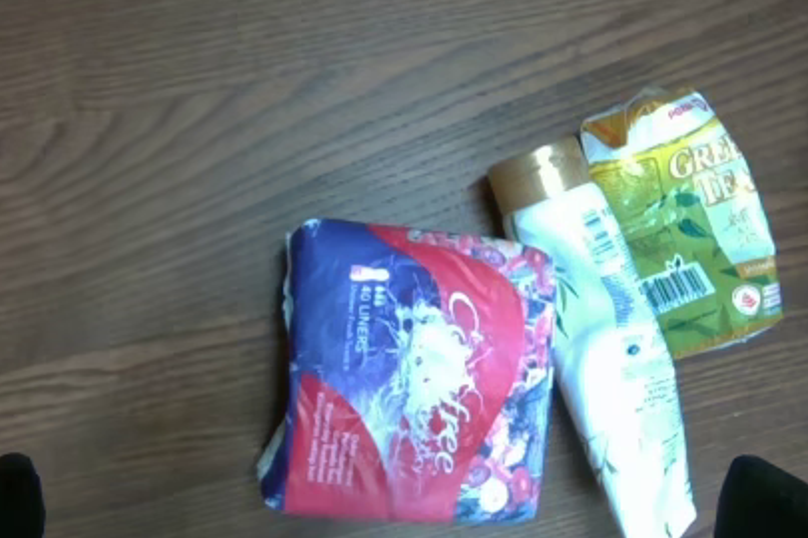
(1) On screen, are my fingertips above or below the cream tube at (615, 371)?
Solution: The fingertips appear below the cream tube at (615, 371) in the shot.
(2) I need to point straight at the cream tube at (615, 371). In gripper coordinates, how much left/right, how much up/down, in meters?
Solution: It's 0.120 m right and 0.112 m down in the gripper's frame.
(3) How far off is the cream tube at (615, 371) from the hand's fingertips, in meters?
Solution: 0.249 m in a straight line.
